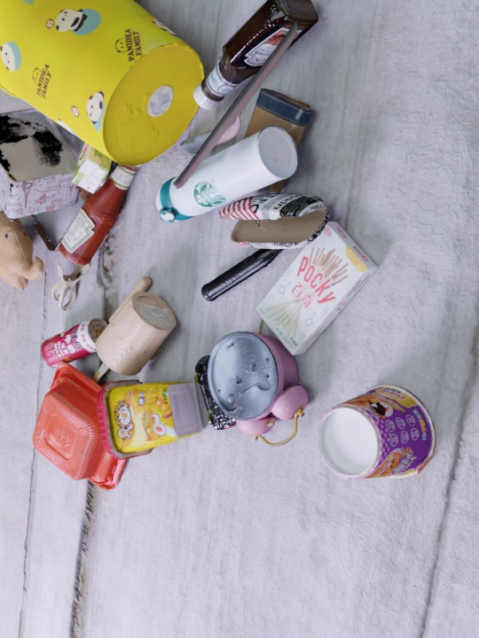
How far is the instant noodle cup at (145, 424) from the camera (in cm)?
119.1
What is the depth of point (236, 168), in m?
1.032
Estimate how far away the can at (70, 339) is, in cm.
135.0
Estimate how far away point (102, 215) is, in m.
1.253
